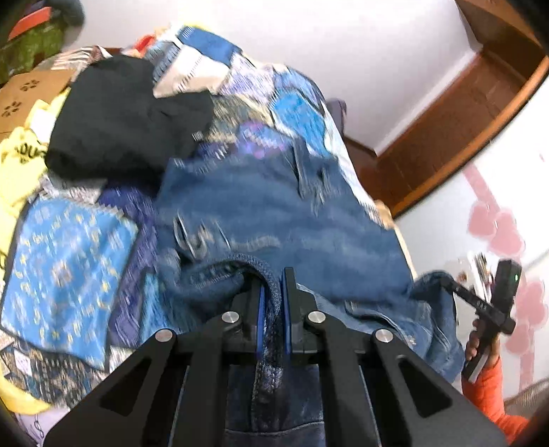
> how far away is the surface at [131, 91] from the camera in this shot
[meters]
The depth is 0.256 m.
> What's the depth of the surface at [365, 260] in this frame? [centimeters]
It's 34.9 cm away.
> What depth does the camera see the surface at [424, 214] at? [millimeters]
1150 mm, roughly.
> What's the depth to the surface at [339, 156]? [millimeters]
Approximately 685 mm.
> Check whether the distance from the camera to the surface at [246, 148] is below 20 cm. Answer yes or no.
no
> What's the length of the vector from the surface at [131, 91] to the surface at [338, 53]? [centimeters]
Around 155.7 cm.
